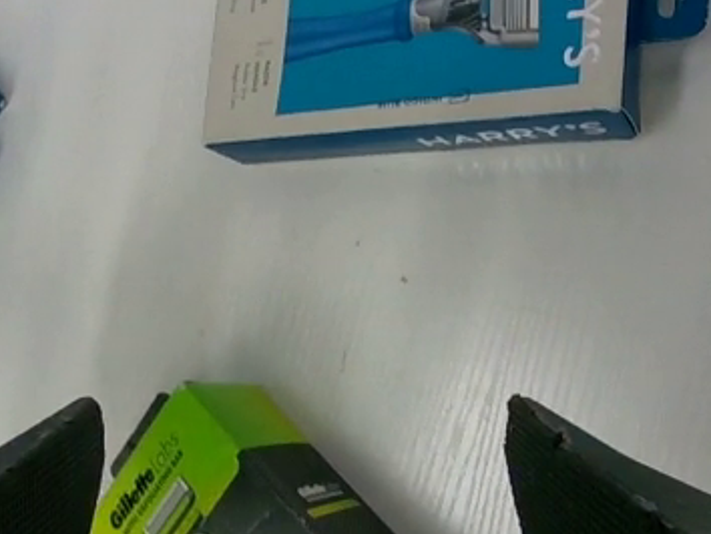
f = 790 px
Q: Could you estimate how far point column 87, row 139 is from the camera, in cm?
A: It's about 46.1 centimetres away.
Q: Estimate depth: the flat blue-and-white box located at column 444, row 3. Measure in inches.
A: Its depth is about 12.6 inches.
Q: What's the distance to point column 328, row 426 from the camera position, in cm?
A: I'd estimate 35.7 centimetres.
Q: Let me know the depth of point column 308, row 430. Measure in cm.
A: Looks like 36.2 centimetres.
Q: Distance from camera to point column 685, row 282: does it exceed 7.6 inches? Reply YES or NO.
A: YES
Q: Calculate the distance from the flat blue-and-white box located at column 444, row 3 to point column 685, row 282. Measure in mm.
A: approx 143 millimetres
